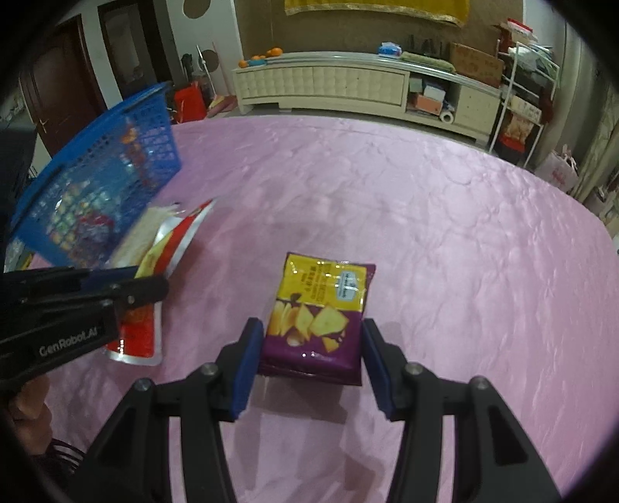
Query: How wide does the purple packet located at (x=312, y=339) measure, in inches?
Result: Approximately 2 inches.
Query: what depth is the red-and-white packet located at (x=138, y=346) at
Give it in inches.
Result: Approximately 5 inches.
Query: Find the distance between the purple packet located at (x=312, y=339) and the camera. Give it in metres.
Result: Approximately 0.11 metres.
